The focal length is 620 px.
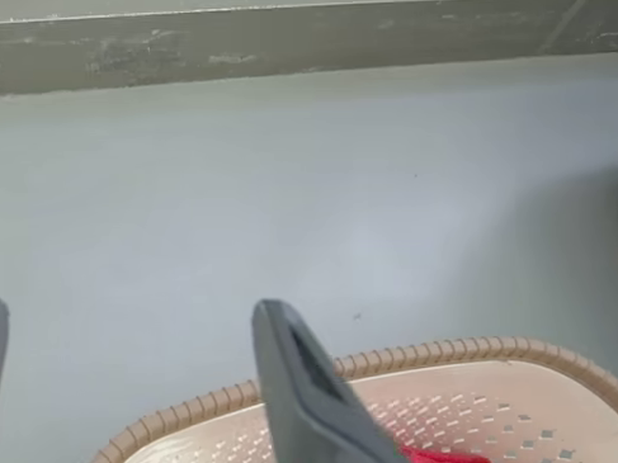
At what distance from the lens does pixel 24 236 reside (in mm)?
439

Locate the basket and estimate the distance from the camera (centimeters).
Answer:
(439, 348), 32.9 centimeters

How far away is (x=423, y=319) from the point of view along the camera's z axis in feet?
1.668

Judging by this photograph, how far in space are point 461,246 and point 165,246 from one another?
0.786 feet

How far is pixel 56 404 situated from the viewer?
0.376 metres

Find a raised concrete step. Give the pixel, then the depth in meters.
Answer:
[8,65], 0.487 meters

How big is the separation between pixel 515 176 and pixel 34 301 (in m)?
0.432

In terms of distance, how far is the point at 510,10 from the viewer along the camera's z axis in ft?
2.212

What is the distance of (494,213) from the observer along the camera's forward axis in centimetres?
59.4

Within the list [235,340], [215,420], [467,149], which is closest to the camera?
[215,420]

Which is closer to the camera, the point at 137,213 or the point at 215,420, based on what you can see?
the point at 215,420

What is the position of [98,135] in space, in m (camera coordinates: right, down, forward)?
(-0.176, -0.085, 0.517)

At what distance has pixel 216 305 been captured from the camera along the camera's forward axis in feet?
1.504

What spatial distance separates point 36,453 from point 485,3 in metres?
0.555

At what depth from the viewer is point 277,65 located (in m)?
0.610

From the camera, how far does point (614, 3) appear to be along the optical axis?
72.1 centimetres

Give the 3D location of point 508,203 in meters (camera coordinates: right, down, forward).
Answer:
(0.161, -0.022, 0.605)

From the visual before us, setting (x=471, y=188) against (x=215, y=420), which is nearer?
(x=215, y=420)

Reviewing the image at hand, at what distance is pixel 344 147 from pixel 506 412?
0.292 m
